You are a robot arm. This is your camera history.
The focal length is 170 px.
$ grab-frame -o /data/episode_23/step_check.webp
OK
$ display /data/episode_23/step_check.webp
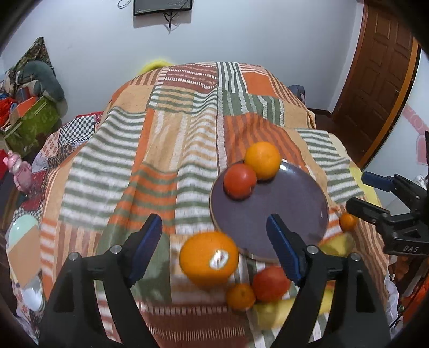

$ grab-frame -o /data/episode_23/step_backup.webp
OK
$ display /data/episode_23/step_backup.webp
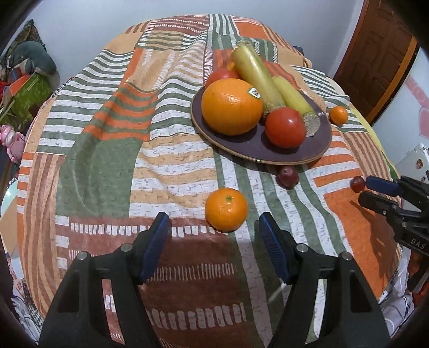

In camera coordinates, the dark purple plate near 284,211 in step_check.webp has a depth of 0.238 meters.
